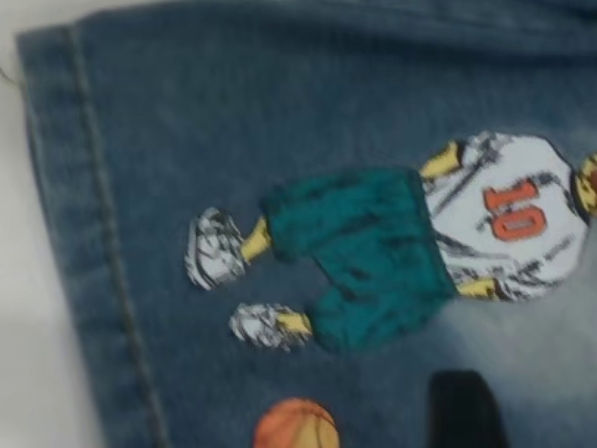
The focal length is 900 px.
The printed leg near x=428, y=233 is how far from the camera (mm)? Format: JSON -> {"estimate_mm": 282}
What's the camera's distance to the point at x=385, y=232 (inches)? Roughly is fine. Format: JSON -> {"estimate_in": 11}
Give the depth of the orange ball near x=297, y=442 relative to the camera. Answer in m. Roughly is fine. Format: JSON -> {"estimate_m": 0.26}
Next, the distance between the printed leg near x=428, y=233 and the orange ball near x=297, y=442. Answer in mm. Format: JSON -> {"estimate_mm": 76}
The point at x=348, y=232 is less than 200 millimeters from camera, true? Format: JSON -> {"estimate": false}
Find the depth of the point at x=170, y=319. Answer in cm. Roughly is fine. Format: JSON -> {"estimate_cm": 26}
